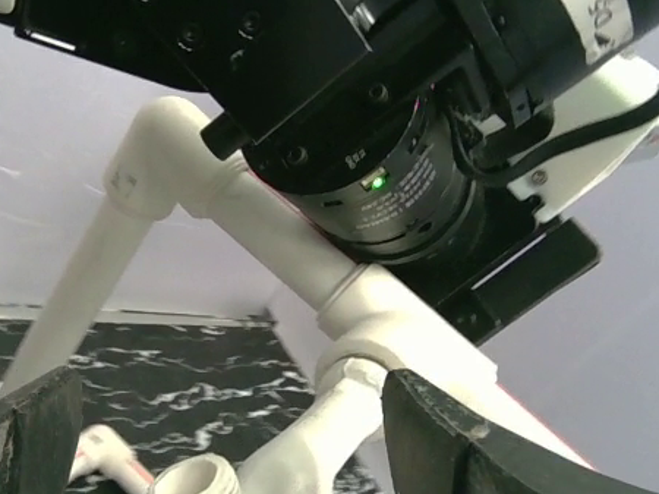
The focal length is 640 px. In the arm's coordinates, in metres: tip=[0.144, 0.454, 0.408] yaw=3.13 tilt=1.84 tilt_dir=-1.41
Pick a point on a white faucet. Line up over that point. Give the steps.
White faucet: pixel (302, 490)
Where the gripper would land: below the image
Error right in the image ≈ 0.027 m
Error up in the image ≈ -0.012 m (measured in the arm's xy plane; from this camera angle, the point appears above the landing spot)
Image right, in the arm's axes = (cos(yaw), sin(yaw)) = (cos(3.13), sin(3.13)) = (-1.000, 0.012)
Image up, in the arm's axes = (-sin(yaw), cos(yaw)) = (-0.012, -1.000)
Move = error right × image right + error up × image up = 0.027 × (-1.000, 0.012) + (-0.012) × (-0.012, -1.000) = (-0.027, 0.012) m
Goal = tip + move = (0.144, 0.454) + (-0.027, 0.012) = (0.117, 0.466) m
Distance to move = √((-0.027)² + 0.012²) = 0.030 m
Lined up before the move (within 0.02 m)? 0.030 ≥ 0.02, so no
